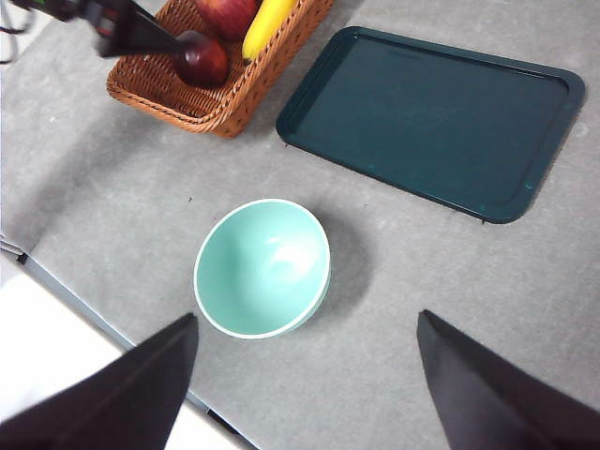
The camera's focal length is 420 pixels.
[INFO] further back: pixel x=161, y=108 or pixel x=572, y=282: pixel x=161, y=108
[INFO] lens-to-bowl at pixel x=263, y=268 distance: 39 cm
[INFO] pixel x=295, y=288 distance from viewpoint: 38 cm
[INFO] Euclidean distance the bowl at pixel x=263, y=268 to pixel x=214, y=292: 6 cm
